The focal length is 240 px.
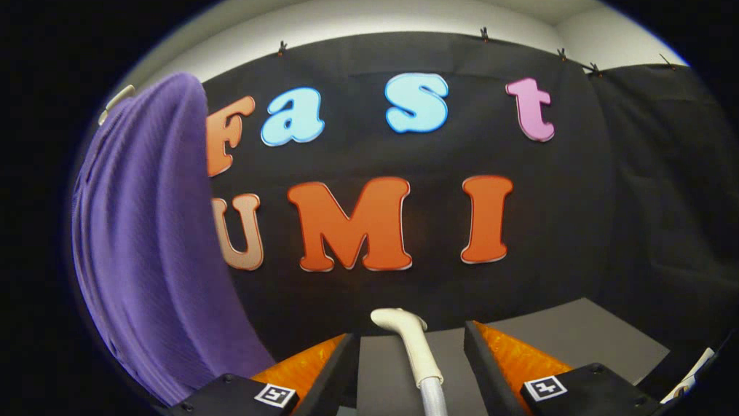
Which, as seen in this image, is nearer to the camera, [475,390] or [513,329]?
[475,390]

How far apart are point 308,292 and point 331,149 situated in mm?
533

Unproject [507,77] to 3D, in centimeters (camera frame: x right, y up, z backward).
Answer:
(44.0, 55.3, -61.0)

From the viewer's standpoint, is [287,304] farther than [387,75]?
Yes

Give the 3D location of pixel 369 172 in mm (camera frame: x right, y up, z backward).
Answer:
(-2, 120, -693)

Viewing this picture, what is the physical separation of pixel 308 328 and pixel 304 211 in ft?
1.620

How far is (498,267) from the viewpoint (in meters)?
0.672

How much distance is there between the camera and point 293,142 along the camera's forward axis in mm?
714

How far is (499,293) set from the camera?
67.8cm

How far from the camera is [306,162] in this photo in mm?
712

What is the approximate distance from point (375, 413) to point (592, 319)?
0.483 m

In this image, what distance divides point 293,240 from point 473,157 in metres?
0.631

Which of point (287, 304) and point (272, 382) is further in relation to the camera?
point (287, 304)

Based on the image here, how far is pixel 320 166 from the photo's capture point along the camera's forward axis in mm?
708

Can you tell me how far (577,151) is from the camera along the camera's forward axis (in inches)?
23.08

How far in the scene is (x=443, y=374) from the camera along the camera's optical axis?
0.264m

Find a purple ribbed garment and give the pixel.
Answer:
(151, 244)

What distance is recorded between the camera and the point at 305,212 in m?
0.720

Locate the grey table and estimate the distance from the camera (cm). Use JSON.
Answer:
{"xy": [582, 331], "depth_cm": 25.8}
